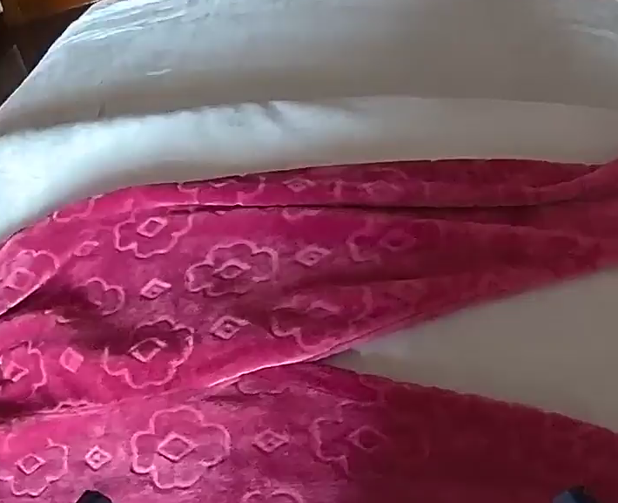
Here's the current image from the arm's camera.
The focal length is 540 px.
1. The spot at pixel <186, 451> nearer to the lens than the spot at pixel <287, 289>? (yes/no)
yes
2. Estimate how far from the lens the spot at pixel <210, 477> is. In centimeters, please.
Looks like 43.4 cm.
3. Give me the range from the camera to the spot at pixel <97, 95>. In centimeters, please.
Around 113.2 cm.
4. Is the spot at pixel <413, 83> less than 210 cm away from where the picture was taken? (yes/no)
yes
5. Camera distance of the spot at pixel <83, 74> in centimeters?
It's 123.0 cm away.
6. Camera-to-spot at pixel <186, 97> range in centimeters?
About 107.1 cm from the camera.
